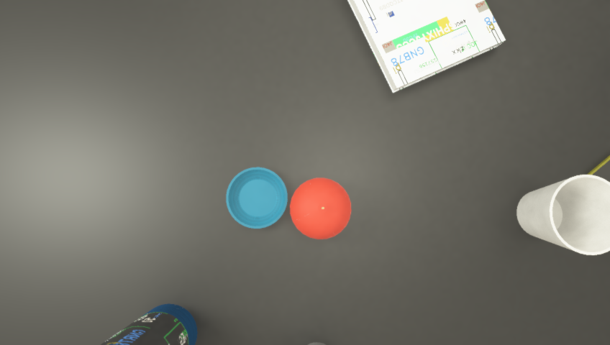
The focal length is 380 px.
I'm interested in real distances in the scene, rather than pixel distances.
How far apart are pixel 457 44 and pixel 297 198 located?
30.7 cm

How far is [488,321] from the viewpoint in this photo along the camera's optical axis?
50.1 cm

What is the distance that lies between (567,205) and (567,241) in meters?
0.055

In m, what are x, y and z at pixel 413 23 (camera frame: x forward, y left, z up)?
(0.518, -0.149, 0.206)

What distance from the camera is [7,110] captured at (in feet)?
1.681

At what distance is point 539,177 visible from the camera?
20.60 inches

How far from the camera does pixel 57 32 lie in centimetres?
52.5

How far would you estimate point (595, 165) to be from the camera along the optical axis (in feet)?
1.730

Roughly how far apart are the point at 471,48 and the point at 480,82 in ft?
0.166

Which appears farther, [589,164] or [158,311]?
[589,164]

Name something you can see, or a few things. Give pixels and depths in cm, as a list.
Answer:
- cup (570, 214): 50.2 cm
- bowl (257, 198): 50.6 cm

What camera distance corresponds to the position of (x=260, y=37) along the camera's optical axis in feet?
1.748

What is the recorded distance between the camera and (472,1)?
52.4cm

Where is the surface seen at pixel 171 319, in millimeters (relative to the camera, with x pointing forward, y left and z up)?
(441, 156, -172)

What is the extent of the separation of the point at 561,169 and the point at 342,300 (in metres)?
0.355

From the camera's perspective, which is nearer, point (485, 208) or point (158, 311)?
point (158, 311)

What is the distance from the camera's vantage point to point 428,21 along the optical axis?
1.704ft
